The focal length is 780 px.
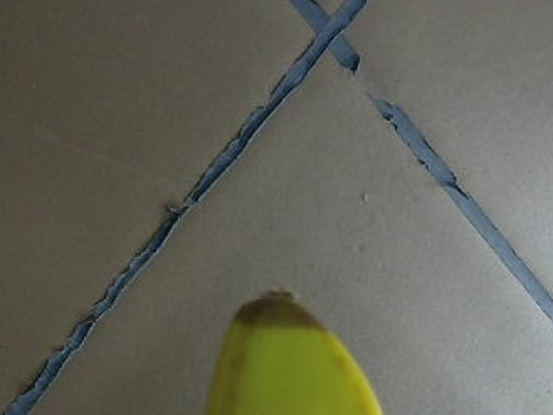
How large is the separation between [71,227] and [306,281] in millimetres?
132

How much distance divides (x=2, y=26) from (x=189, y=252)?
0.432 feet

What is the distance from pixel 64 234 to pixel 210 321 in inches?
3.59

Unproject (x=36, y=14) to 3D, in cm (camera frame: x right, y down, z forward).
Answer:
(-9.2, -7.4, 29.8)

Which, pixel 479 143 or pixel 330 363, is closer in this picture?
pixel 330 363

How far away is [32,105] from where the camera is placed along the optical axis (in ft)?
1.008

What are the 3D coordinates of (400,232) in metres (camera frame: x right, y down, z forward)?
(0.068, 0.014, 0.433)

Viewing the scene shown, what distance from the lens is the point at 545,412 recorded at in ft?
1.834

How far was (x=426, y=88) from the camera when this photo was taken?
16.20 inches

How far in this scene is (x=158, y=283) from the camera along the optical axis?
14.27 inches

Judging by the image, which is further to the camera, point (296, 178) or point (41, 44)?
point (296, 178)

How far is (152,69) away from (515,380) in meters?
0.339

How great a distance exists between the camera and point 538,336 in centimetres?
52.7

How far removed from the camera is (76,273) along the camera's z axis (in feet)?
1.111

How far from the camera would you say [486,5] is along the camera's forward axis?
41.6 centimetres

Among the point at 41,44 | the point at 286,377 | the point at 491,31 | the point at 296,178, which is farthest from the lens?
the point at 491,31

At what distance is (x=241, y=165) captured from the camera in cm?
36.6

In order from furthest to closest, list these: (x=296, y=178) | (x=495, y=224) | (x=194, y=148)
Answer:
(x=495, y=224), (x=296, y=178), (x=194, y=148)

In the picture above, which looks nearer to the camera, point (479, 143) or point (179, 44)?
point (179, 44)

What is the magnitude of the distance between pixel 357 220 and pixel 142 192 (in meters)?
0.124

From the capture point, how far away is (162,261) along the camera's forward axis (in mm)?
359

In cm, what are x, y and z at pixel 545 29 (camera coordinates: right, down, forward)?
(15.1, -10.0, 44.4)

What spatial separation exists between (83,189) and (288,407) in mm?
225
